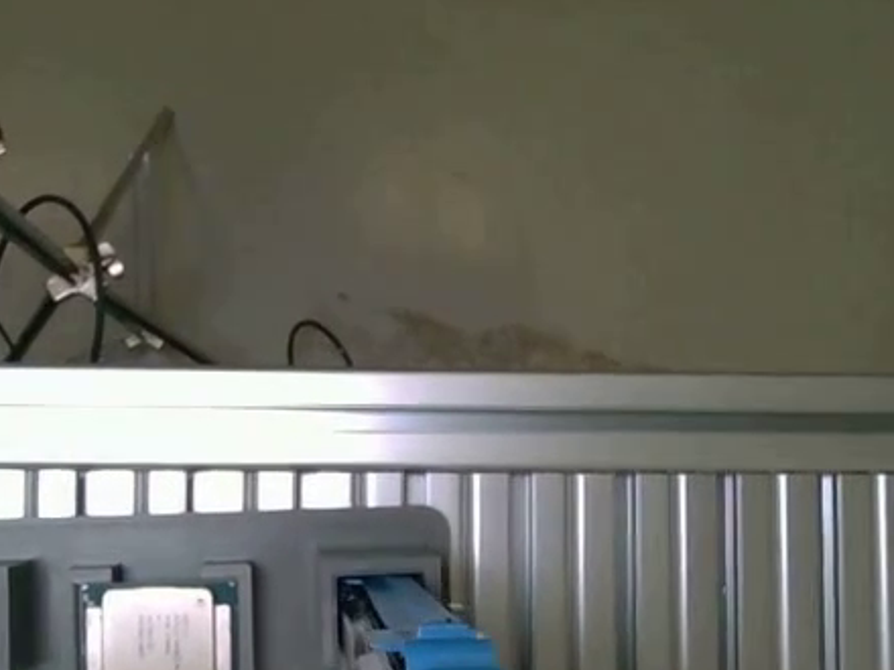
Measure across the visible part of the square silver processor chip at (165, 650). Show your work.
True size ≈ 3.8 cm
Endpoints: (102, 650), (214, 650)
Size in pixels = 214 - 102 = 112 px
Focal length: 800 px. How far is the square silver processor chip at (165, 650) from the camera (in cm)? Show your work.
Depth = focal length · true size / size in pixels = 800 · 3.8 / 112 = 27.1 cm
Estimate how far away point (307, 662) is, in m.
0.286
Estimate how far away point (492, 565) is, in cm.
29.9
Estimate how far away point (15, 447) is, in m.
0.291
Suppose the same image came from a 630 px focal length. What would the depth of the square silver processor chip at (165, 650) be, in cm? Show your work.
Depth = focal length · true size / size in pixels = 630 · 3.8 / 112 = 21.4 cm
